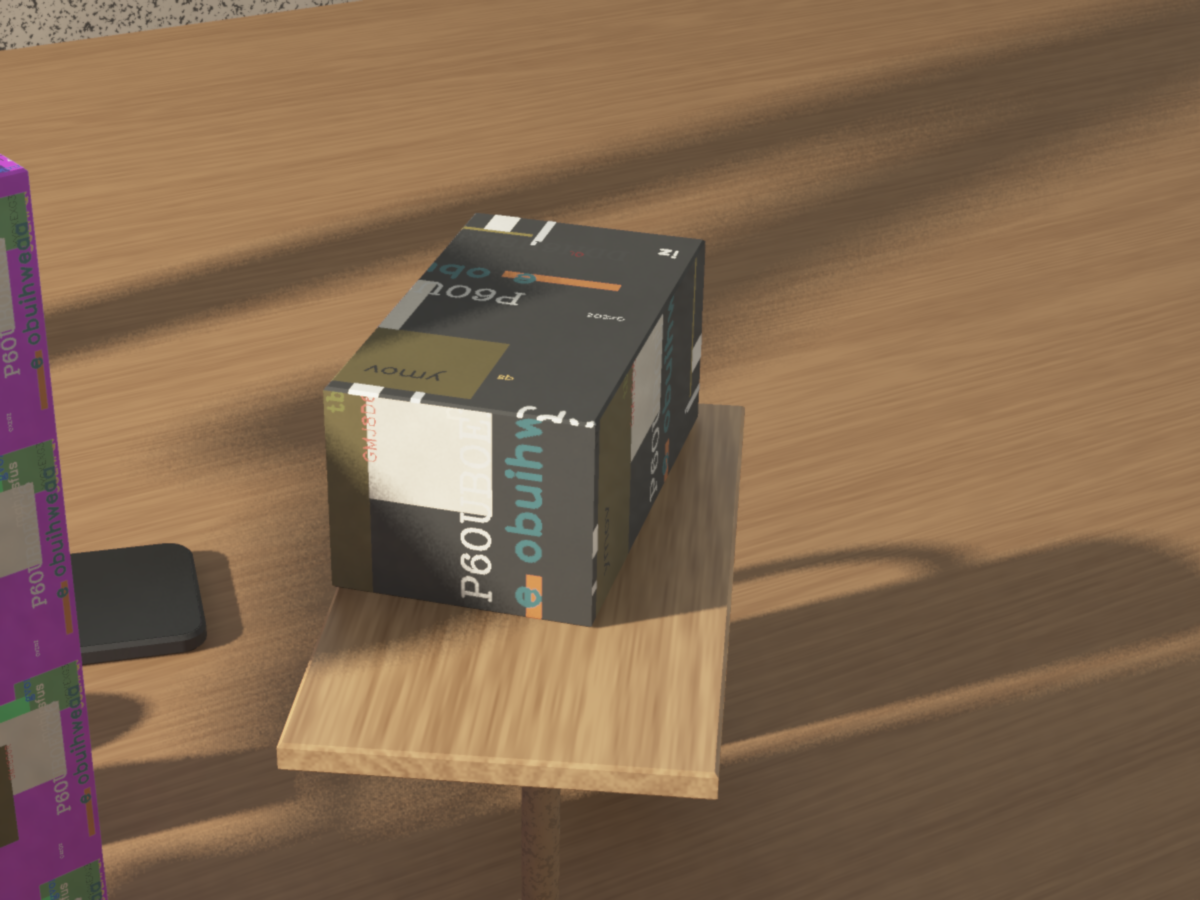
From where the picture was taken, the box at pixel (515, 418) is about 55.4 cm away.
In this image, the depth of the spot at pixel (624, 798) is roughly 77.5 cm.
The camera is separated from the spot at pixel (143, 193) by 127.4 cm.
